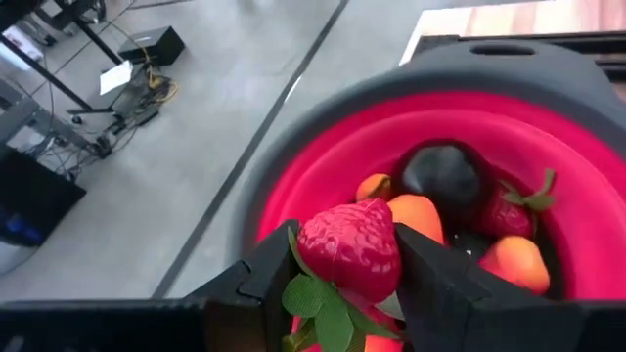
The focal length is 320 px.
> closest to cam between the spot at pixel <150, 56> and the spot at pixel <158, 139>?
the spot at pixel <158, 139>
> Where in the image do you see any green leaves, and how far from the camera (in cm)?
<318, 303>, 8.5 cm
> Give a pixel on a red toy strawberry, and its distance along the optical axis in cm.
<351, 245>, 8.4 cm
> How far is the spot at pixel <64, 336> from me, looking through this camera, in cm?
3.6 cm
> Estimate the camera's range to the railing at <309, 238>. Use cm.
railing not found
> For this image, determine the depth of the red colander bowl at <294, 166>. Use cm.
20.0 cm
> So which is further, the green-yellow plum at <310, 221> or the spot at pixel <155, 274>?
no green-yellow plum in view
